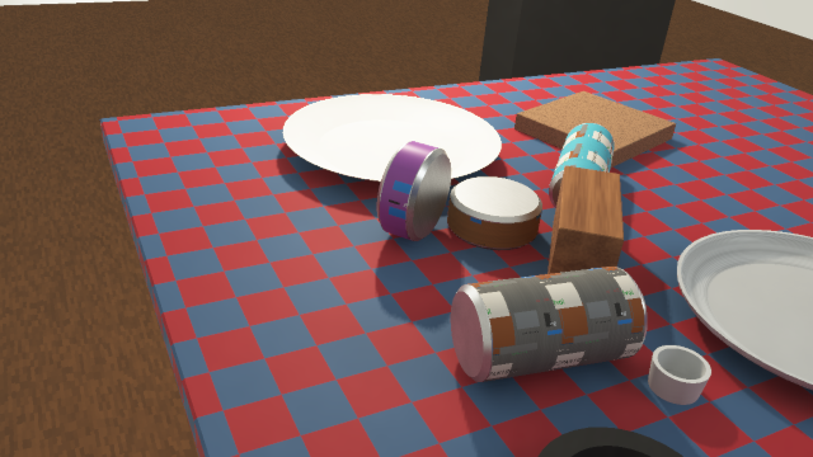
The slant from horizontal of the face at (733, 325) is 1°.
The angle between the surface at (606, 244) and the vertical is 1°.
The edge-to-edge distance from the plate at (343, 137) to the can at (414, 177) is 1.3 cm.
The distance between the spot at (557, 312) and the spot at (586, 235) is 10.9 cm.
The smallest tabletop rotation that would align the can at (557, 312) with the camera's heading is 70°.
